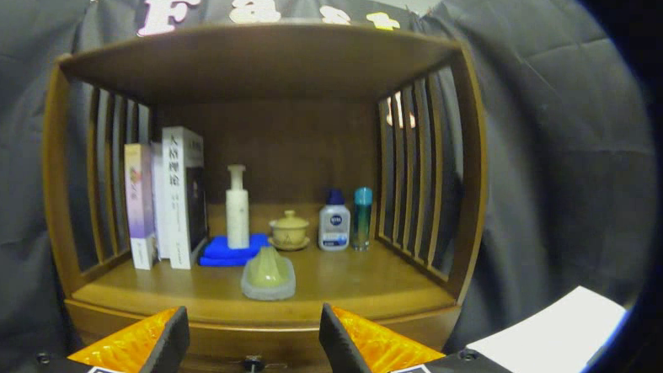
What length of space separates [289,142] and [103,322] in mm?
526

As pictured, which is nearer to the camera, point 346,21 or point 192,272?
point 192,272

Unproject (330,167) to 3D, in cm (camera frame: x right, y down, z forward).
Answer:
(-0.1, -4.7, 61.9)

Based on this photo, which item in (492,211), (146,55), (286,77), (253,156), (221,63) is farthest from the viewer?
(492,211)

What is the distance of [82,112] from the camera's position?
61.5 centimetres

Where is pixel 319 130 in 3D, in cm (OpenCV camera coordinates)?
(-2.2, -14.3, 61.2)

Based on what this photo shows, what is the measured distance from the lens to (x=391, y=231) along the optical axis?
1.923ft

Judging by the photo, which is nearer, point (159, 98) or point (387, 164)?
point (159, 98)

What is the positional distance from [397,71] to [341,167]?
285 millimetres

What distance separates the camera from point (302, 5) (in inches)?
43.32

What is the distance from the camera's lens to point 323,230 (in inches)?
20.87

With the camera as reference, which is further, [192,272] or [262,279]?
[192,272]

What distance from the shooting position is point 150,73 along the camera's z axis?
32.3cm

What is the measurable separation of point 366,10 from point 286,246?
1.514m

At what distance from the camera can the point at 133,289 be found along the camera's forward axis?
0.279 metres

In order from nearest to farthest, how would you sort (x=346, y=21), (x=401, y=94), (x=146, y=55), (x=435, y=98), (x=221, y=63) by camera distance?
(x=146, y=55), (x=221, y=63), (x=435, y=98), (x=401, y=94), (x=346, y=21)

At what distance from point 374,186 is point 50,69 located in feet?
4.022

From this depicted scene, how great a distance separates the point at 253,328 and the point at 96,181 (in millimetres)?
335

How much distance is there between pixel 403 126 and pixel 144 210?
482mm

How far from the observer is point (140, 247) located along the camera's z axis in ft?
1.140

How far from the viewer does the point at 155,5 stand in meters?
0.814

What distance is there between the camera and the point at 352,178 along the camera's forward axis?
630 mm

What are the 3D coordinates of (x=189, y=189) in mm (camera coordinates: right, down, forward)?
(-229, 3, 404)
